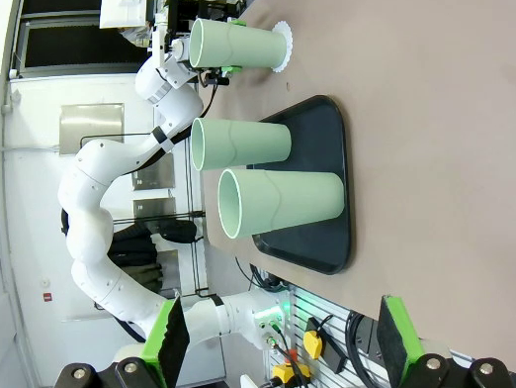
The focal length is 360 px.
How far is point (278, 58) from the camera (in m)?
0.61
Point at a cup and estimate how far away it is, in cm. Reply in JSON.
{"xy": [258, 200], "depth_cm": 41.6}
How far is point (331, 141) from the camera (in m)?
0.50
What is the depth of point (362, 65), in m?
0.43
